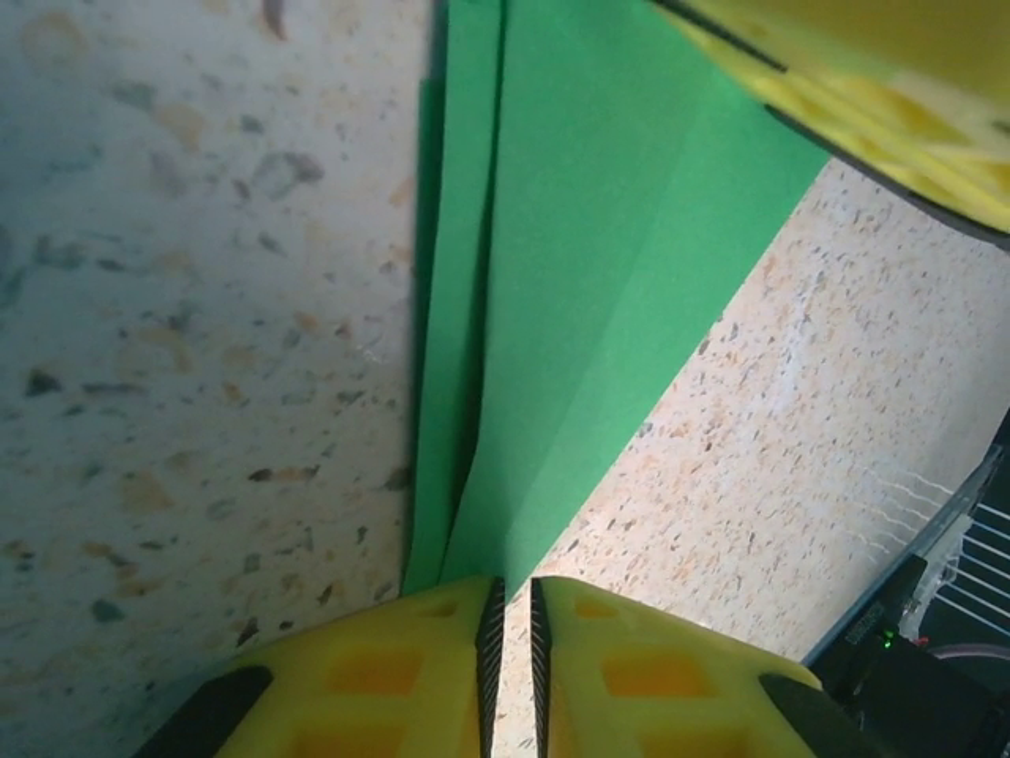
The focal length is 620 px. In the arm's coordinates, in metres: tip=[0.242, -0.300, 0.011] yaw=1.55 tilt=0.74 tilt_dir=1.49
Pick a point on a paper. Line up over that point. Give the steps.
Paper: pixel (600, 237)
Where the gripper would land: (503, 594)
Error right in the picture ≈ 0.017 m
Error up in the picture ≈ 0.052 m
Picture right, in the arm's axes = (cos(yaw), sin(yaw)) = (cos(1.55), sin(1.55)) = (0.021, 1.000)
Picture up, in the arm's axes = (-sin(yaw), cos(yaw)) = (-1.000, 0.021)
Move = error right · picture right + error up · picture up = 0.017 · (0.021, 1.000) + 0.052 · (-1.000, 0.021) = (-0.052, 0.018) m
Goal = tip + move = (0.242, -0.300) + (-0.052, 0.018) = (0.190, -0.282) m
Distance to move = √((-0.052)² + 0.018²) = 0.055 m
Lined up before moving (within 0.02 m)? 0.055 ≥ 0.02, so no
